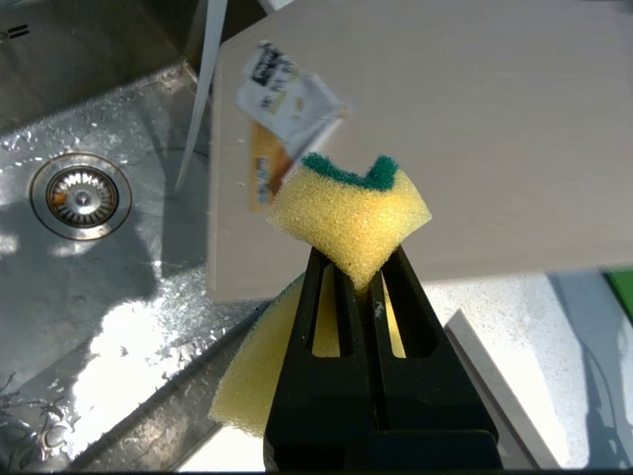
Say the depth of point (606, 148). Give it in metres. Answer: ~0.205 m
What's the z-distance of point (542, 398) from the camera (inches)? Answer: ~22.2 in
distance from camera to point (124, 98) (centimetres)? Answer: ~58.3 cm
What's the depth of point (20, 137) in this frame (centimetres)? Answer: ~52.3 cm
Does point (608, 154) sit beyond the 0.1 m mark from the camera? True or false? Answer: true
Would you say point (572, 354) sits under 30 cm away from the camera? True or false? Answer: false
